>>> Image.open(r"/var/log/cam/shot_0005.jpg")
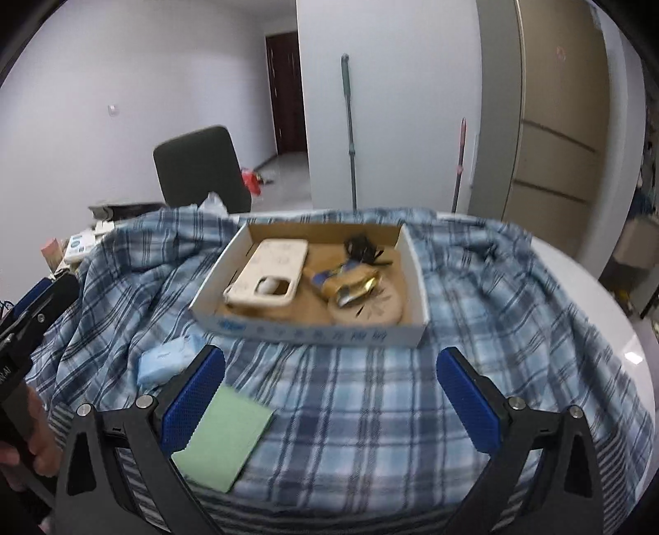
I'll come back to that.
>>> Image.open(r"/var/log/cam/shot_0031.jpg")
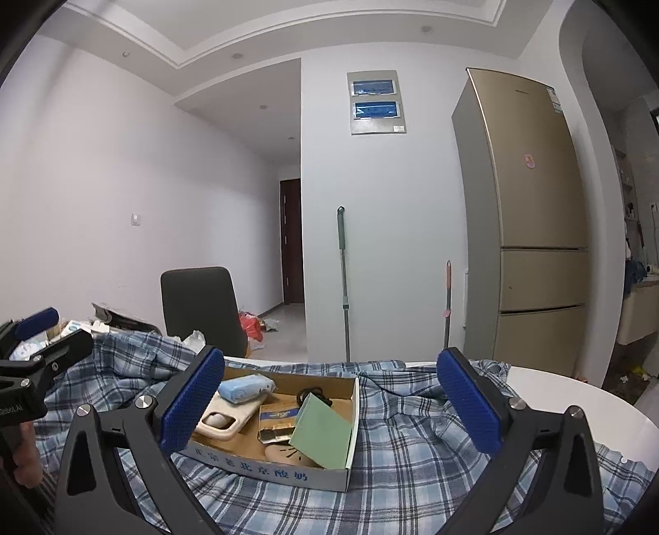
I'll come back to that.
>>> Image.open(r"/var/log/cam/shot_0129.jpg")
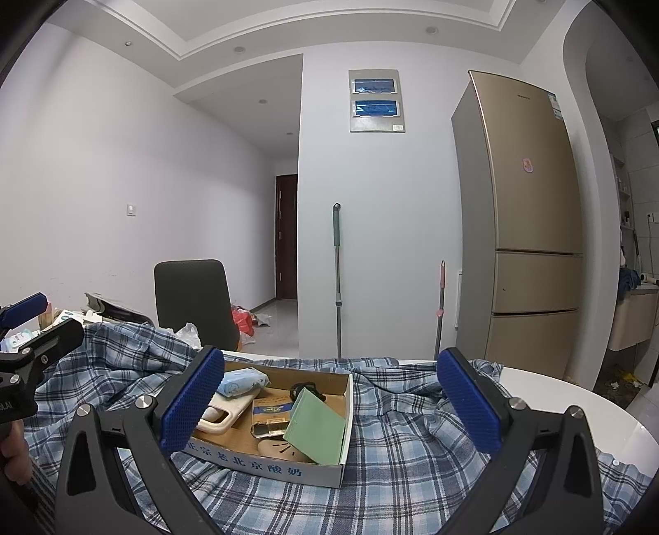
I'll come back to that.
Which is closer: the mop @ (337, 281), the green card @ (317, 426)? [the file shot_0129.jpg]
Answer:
green card
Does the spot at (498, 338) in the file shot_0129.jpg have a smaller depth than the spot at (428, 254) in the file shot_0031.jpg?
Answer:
Yes.
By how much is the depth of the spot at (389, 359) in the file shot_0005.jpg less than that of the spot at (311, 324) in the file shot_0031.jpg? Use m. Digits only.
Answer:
1.251
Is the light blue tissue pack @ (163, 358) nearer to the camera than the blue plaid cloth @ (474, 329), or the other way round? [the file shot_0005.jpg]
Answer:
light blue tissue pack
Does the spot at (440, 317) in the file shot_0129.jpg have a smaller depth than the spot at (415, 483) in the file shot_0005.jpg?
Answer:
No.
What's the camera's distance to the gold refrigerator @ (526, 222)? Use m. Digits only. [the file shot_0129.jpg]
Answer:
0.749
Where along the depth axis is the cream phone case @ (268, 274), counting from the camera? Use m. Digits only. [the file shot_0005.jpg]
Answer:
0.291
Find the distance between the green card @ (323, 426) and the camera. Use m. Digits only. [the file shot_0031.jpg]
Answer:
0.245
